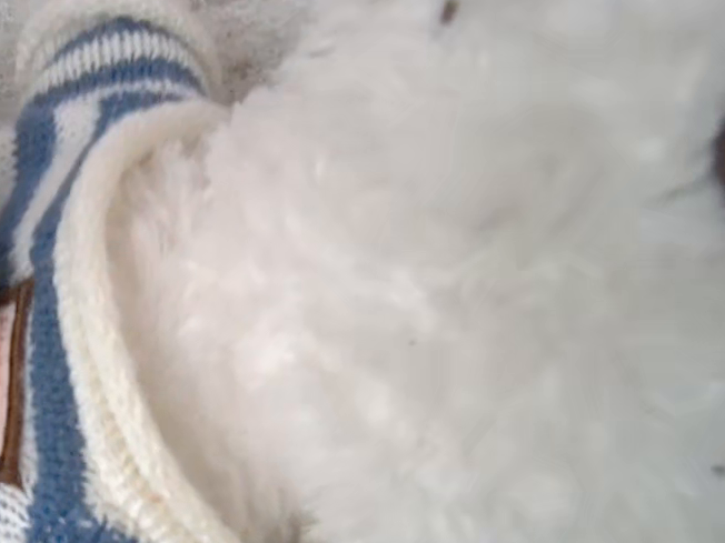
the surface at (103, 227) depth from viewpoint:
11.6 cm
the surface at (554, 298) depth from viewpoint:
10.7 cm
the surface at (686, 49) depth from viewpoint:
11.2 cm
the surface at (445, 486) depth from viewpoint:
10.6 cm
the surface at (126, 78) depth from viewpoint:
14.9 cm
